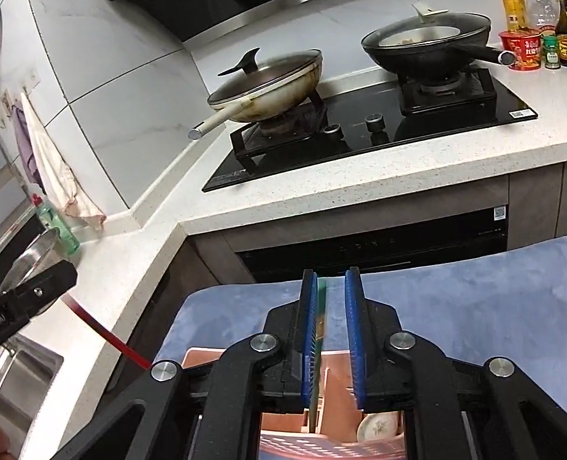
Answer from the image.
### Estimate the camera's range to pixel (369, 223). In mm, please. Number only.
589

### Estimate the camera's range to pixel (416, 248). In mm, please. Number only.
612

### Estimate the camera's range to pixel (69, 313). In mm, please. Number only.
593

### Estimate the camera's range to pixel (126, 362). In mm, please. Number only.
503

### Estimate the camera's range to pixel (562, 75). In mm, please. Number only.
521

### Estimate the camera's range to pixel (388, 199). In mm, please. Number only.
542

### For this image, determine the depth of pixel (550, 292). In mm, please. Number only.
279

